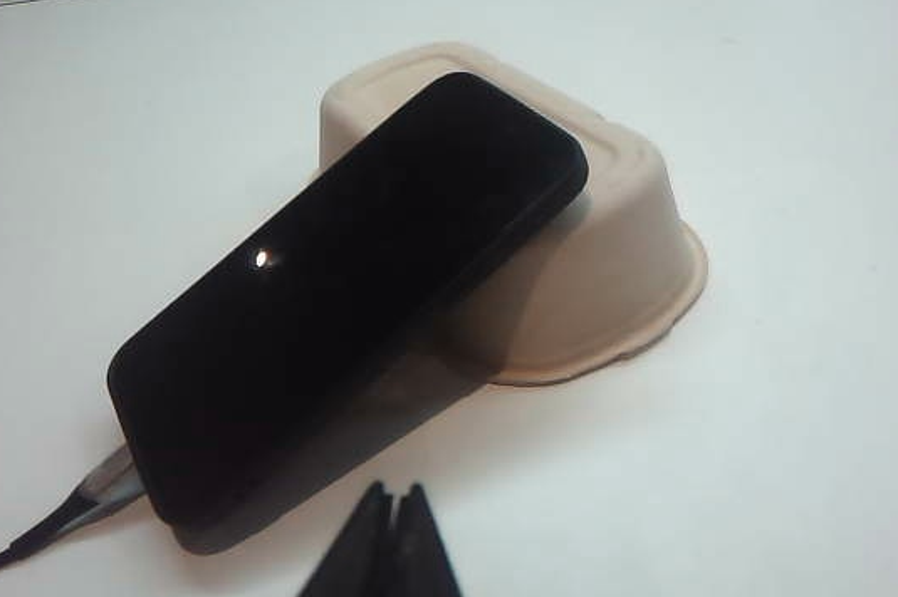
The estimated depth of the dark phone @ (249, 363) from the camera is 9.3 inches.
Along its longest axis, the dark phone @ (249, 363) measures 6.5 inches.
